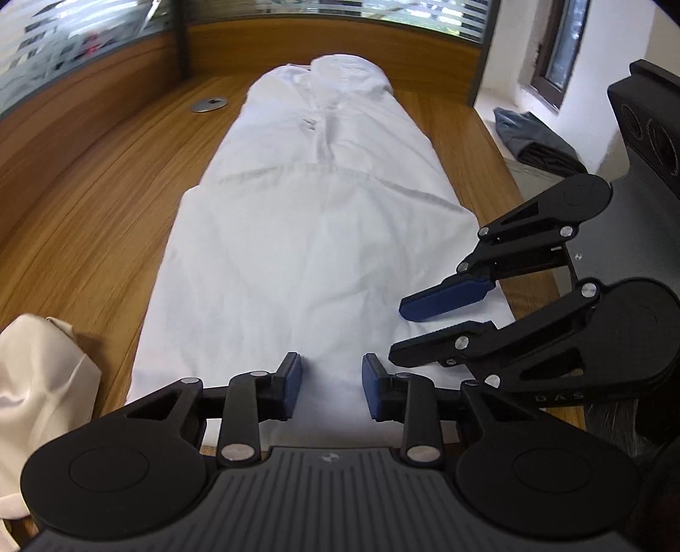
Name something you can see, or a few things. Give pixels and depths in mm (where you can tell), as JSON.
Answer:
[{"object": "metal cable grommet", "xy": [207, 103]}, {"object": "wooden desk", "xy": [84, 204], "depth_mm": 312}, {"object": "white garment", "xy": [314, 237]}, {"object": "cream cloth", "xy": [38, 391]}, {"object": "dark garment", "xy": [531, 140]}]

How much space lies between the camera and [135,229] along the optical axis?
0.28 m

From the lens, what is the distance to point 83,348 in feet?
0.62

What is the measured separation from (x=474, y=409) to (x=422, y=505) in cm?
3.8

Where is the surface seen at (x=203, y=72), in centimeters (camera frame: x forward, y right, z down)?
(56.5, -30.1, -48.0)

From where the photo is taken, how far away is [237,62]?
0.54 metres

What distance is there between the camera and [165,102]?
0.52m

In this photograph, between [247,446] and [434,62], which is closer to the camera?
[247,446]

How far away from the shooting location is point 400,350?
15.7cm

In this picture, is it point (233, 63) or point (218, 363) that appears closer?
point (218, 363)

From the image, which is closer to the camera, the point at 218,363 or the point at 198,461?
the point at 198,461

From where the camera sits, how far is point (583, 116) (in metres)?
0.73

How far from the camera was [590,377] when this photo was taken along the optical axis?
0.08 m

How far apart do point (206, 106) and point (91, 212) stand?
1.083 feet

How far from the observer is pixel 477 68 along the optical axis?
467 millimetres

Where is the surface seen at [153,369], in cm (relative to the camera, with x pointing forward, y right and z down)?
(16.3, -10.9, 5.2)

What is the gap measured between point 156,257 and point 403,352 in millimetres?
228
